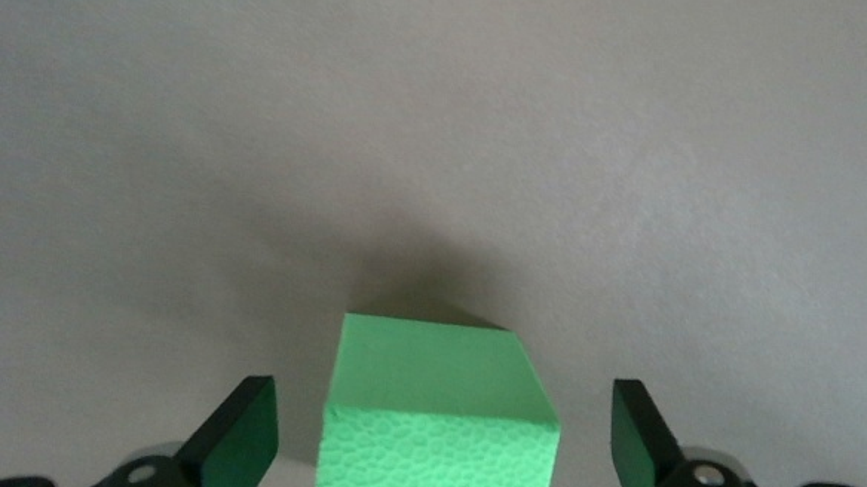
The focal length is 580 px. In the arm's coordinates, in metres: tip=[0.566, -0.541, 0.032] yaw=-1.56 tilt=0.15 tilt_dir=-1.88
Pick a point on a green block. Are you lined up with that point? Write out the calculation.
Green block: at (437, 428)
Going straight down, the gripper lands at: (443, 412)
Error right in the picture ≈ -0.003 m
Error up in the picture ≈ 0.010 m, after correcting for the viewing angle (in raw pixels, the point is below the landing spot)
Picture right, in the arm's axes = (cos(yaw), sin(yaw)) = (cos(-1.56), sin(-1.56)) = (0.011, -1.000)
Picture up, in the arm's axes = (-sin(yaw), cos(yaw)) = (1.000, 0.011)
Move = error right × picture right + error up × picture up = -0.003 × (0.011, -1.000) + 0.010 × (1.000, 0.011) = (0.010, 0.003) m
Goal = tip + move = (0.566, -0.541) + (0.010, 0.003) = (0.576, -0.538) m
Distance to move = √(0.010² + 0.003²) = 0.010 m
Lined up (within 0.02 m)? 0.010 < 0.02, so yes
